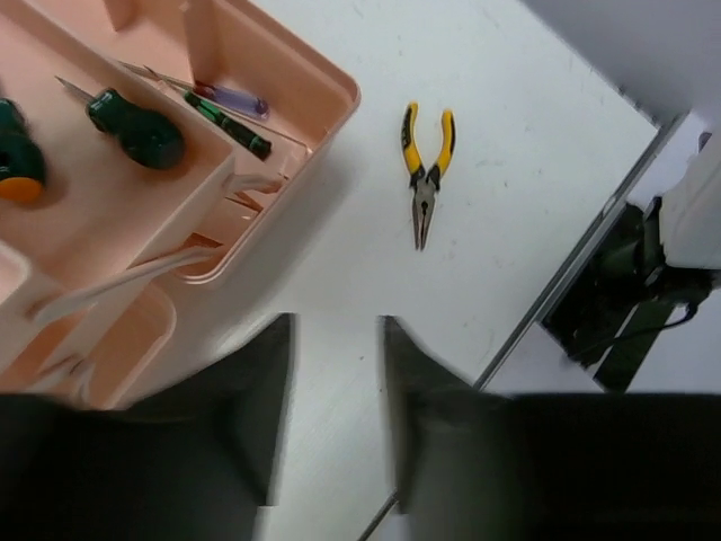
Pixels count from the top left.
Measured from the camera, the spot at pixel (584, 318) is 471 millimeters away.
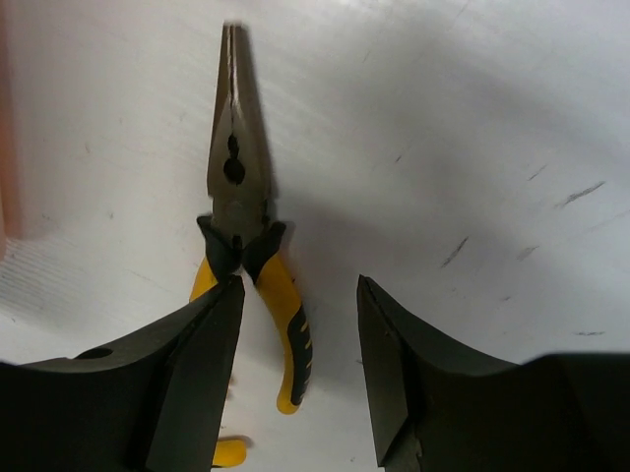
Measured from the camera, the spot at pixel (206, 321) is 101 millimeters away.
